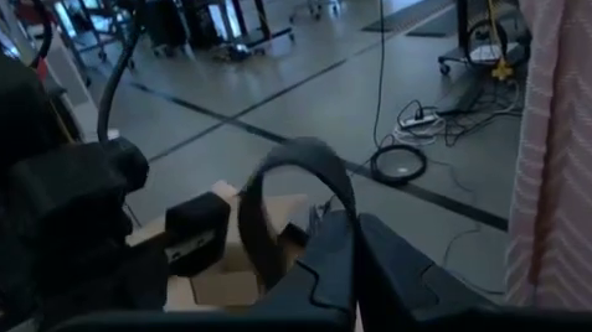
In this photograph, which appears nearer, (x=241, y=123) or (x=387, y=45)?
(x=241, y=123)

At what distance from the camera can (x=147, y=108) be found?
361.5 cm

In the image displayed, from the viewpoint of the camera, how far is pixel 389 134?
2365 millimetres

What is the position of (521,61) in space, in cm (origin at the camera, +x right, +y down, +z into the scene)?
(133.9, -62.2, 231.7)

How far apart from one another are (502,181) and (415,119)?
2.382ft

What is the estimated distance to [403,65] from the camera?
3238mm

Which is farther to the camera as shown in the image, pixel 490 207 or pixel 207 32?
pixel 207 32

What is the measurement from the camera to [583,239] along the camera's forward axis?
0.918 m

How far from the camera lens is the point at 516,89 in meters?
2.404

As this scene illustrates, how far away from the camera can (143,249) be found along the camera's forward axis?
254mm

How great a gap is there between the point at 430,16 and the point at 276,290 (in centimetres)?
457.9

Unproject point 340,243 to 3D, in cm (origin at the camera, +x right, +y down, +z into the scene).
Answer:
(0.9, 1.6, 8.3)

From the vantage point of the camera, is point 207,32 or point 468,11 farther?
point 207,32

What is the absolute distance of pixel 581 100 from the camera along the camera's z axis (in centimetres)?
80.4

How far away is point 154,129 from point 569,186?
2.916 metres

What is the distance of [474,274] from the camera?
142.4cm

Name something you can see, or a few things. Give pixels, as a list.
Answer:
- black rubber band [319,200]

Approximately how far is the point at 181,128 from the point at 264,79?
0.927 metres
